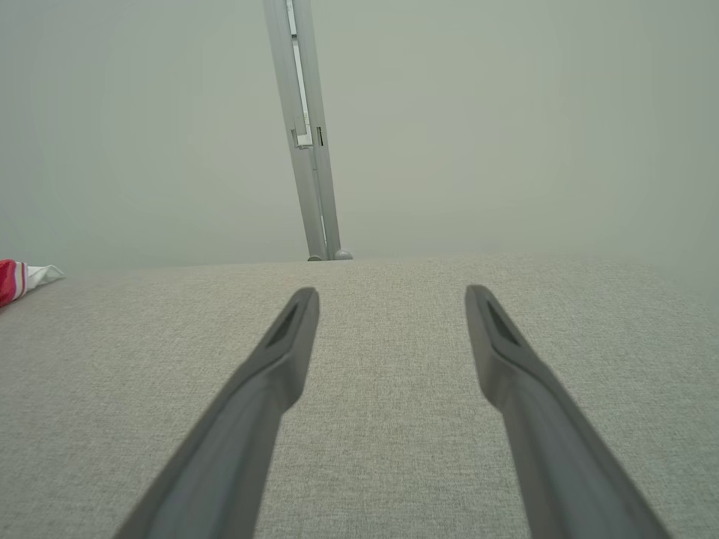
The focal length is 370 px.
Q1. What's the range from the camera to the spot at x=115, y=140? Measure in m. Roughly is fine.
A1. 0.75 meters

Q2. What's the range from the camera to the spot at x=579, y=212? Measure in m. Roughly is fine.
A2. 0.73 meters

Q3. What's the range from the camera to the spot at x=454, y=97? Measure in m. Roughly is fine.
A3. 0.66 meters

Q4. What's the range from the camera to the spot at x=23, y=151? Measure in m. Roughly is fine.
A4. 0.77 meters

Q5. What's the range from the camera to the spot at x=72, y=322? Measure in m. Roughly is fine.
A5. 0.40 meters

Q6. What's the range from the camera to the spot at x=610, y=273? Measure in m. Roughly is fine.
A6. 0.40 meters

